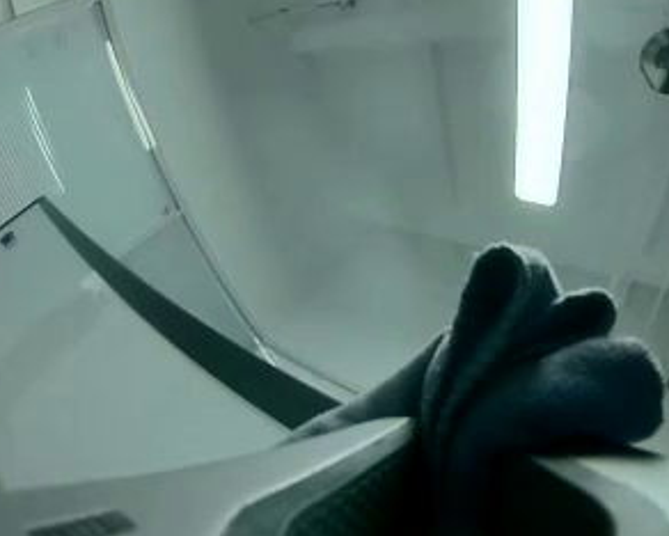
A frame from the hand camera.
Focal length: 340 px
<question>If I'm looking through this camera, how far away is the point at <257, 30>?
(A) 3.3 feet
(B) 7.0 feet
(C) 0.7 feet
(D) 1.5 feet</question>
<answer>(B) 7.0 feet</answer>
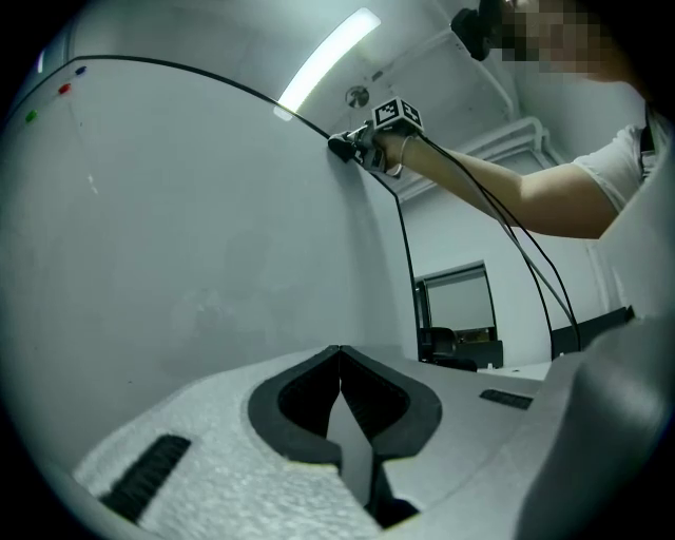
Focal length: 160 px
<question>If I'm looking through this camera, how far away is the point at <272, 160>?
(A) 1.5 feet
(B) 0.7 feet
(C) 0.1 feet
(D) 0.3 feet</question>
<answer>(B) 0.7 feet</answer>
